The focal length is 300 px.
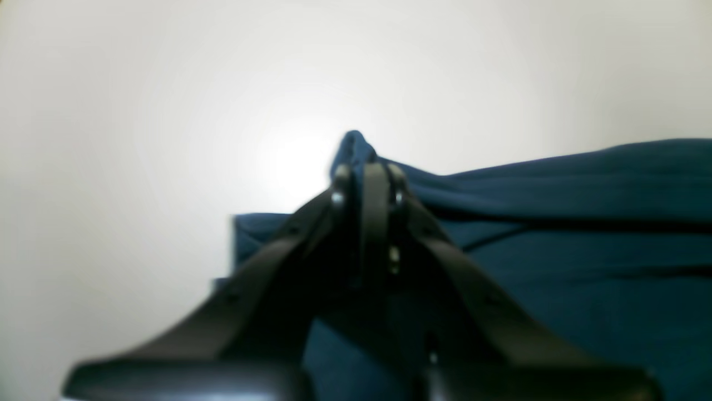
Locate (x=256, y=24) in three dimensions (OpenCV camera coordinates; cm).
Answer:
(-9.7, -16.5, 27.7)

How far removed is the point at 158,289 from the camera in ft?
0.67

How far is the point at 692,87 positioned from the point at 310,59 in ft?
1.01

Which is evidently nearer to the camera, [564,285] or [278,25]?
[564,285]

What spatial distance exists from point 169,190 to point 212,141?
0.05 meters

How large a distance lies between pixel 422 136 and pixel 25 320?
311 millimetres

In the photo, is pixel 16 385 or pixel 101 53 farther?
pixel 101 53

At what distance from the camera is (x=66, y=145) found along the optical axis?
0.24 meters

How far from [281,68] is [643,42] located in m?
0.30

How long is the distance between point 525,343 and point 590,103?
0.820ft

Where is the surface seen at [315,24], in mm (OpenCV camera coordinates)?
(-42, -161, 272)

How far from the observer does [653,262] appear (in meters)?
0.17

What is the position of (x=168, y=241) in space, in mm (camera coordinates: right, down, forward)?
(-138, 27, 215)

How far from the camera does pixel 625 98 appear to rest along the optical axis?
22.9 cm

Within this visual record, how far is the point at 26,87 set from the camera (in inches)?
10.38

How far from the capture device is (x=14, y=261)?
216mm

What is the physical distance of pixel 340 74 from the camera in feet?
0.82

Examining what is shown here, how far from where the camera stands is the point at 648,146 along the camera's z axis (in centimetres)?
20.4

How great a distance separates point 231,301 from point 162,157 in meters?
0.23

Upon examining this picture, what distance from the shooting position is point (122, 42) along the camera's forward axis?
0.903 feet
